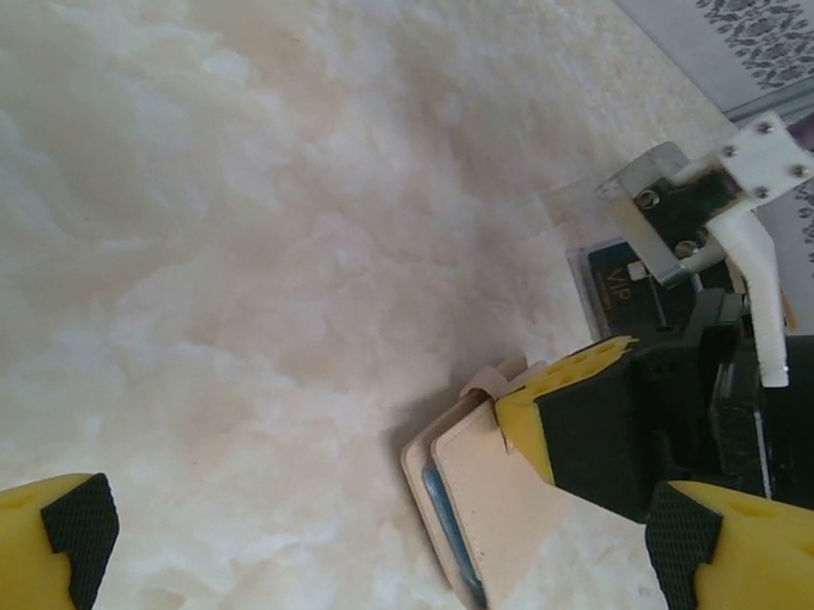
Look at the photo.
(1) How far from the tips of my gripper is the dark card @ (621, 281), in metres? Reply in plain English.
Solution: Measured from the fingertips, the dark card @ (621, 281) is 0.298 m away.
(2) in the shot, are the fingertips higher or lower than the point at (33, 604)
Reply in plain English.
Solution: The fingertips are higher in the shot.
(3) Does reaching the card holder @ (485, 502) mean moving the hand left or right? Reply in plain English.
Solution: In this image, the card holder @ (485, 502) sits on the gripper's right.
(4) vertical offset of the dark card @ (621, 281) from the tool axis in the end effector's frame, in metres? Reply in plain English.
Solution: The TCP, moving up or down in the end effector's frame to center on the dark card @ (621, 281), needs to go 0.067 m down.
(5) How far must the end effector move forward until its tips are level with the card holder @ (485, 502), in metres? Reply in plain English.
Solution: For the fingertips to be even with the card holder @ (485, 502), the arm must advance 0.099 m.
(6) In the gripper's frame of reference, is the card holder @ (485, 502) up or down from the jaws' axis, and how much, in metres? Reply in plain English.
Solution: For the arm to point straight at the card holder @ (485, 502), its up/down shift in gripper coordinates is 0.101 m down.
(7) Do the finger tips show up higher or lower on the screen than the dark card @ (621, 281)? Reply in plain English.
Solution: The finger tips are lower in the image.
